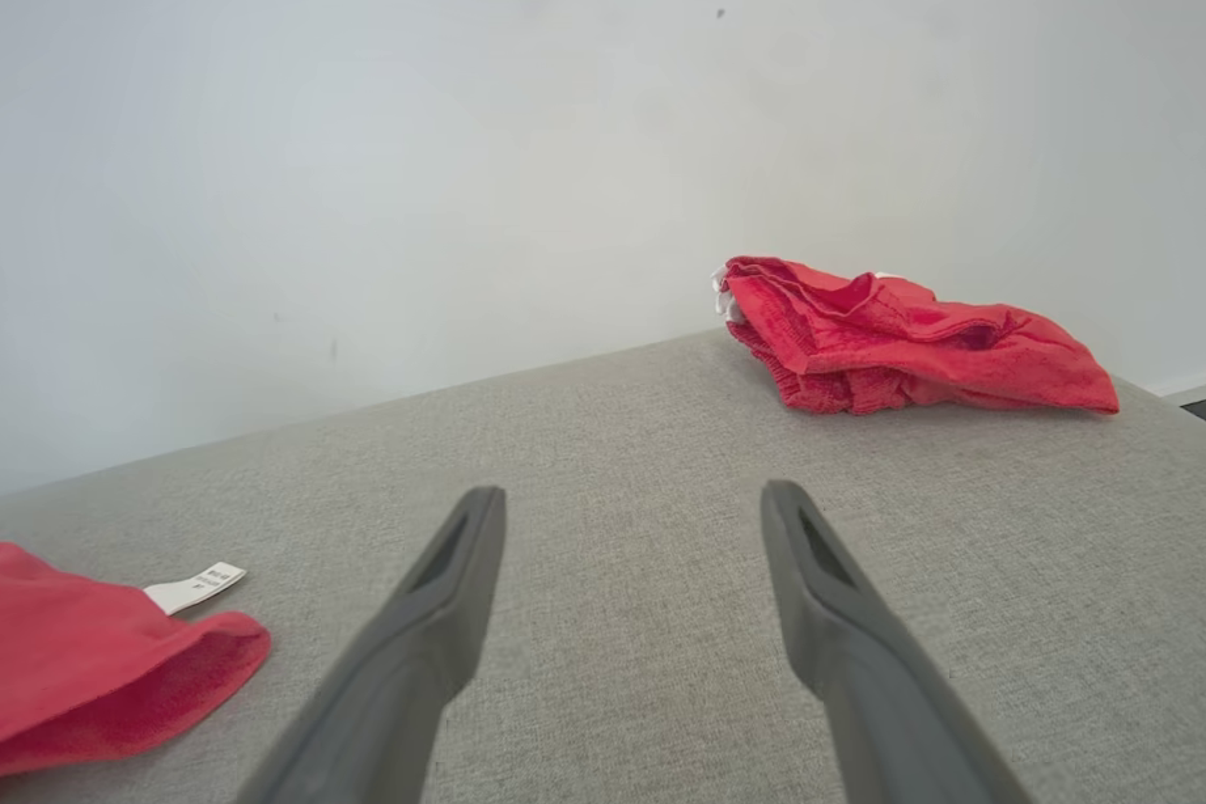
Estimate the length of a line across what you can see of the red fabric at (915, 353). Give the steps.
Actual span ≈ 19.3 cm
Endpoints: (728, 325), (1110, 383)
Span in the image = √((1110 - 728)² + (383 - 325)²) = 386 px
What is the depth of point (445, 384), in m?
0.596
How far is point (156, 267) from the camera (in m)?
0.501
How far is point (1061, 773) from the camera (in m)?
0.170
